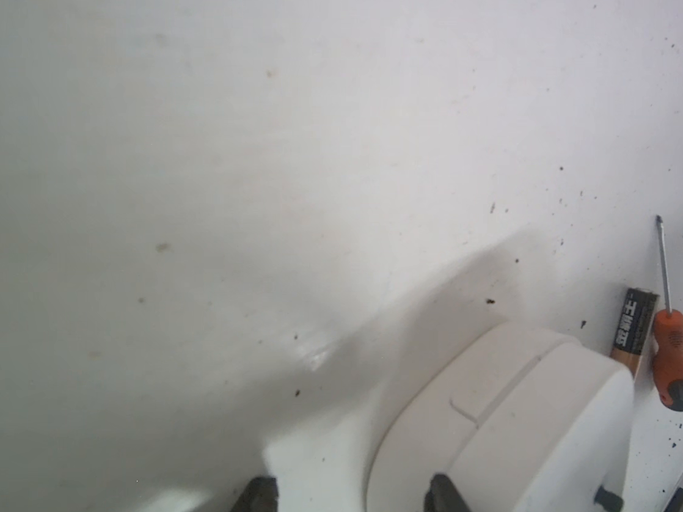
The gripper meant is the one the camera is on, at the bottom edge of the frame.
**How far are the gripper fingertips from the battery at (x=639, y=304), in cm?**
about 20.0 centimetres

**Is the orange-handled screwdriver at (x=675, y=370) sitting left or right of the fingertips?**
right

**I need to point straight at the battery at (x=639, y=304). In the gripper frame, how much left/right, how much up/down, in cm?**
right by 15.3 centimetres and down by 3.0 centimetres

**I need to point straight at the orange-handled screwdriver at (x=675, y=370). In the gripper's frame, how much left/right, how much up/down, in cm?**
right by 21.9 centimetres and down by 9.9 centimetres

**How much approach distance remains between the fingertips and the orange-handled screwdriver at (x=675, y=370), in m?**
about 0.156 metres

